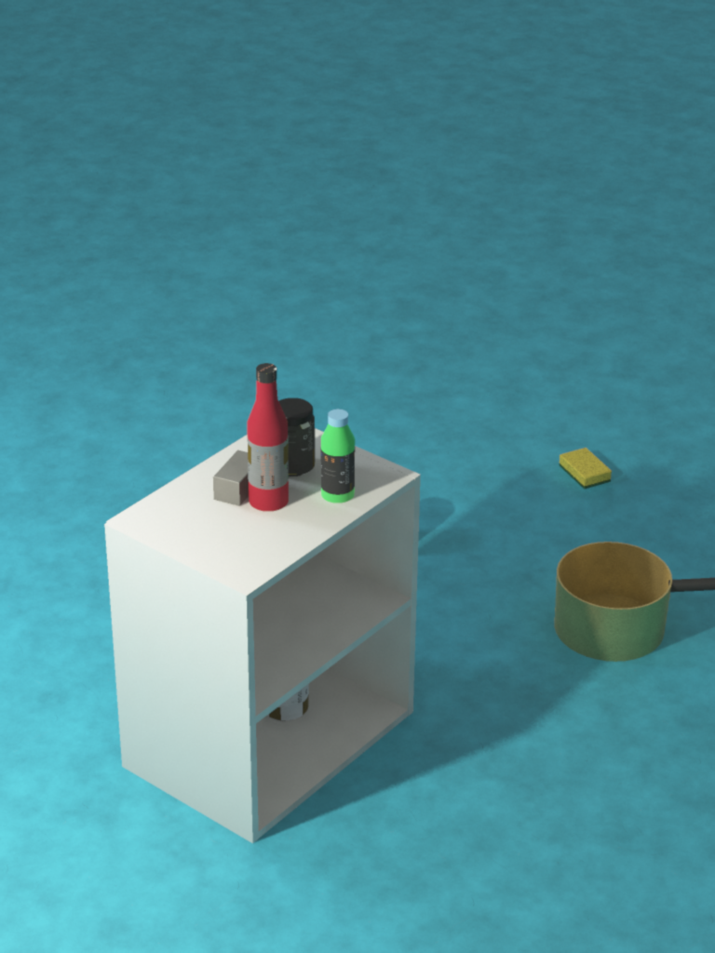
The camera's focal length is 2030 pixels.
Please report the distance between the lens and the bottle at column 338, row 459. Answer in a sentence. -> Its depth is about 9.9 ft.
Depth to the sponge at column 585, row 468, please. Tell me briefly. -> 13.0 ft from the camera.
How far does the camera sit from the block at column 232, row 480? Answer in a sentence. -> It's 9.9 ft away.
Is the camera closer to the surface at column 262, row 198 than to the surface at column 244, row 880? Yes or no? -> no
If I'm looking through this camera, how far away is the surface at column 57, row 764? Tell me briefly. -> 10.7 ft, roughly.
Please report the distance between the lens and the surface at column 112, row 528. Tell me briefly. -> Depth: 9.8 ft.
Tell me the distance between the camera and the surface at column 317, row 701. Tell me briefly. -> Estimated at 11.1 ft.
